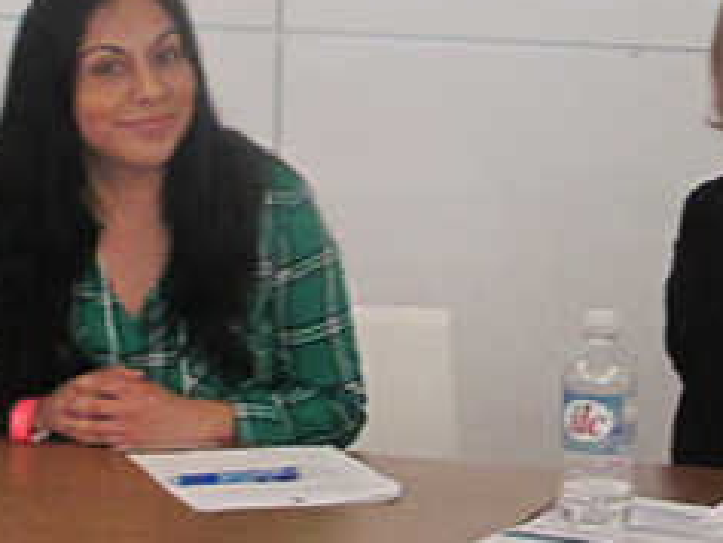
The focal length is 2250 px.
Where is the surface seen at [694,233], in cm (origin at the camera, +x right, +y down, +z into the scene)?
(43, -5, 288)

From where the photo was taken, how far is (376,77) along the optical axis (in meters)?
3.85

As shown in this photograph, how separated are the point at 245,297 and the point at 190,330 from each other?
0.08 meters

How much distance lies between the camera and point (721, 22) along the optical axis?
305 cm

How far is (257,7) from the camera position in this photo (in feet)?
12.8

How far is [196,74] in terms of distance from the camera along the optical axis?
283 centimetres

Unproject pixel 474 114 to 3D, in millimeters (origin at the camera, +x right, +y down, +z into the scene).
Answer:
(191, -266, 3814)

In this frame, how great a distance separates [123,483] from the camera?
2.32 m

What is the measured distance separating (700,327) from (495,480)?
1.86 ft

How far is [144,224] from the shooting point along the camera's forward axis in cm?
282

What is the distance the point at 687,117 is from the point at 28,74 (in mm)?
1314

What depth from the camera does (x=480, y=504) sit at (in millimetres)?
2230

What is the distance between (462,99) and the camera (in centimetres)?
382

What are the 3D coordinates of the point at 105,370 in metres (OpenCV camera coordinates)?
(-0.29, 0.11, 2.66)

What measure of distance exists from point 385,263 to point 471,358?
219 mm

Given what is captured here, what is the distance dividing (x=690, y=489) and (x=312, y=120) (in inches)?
68.3

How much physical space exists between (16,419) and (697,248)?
88 centimetres

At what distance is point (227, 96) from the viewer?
12.9 ft
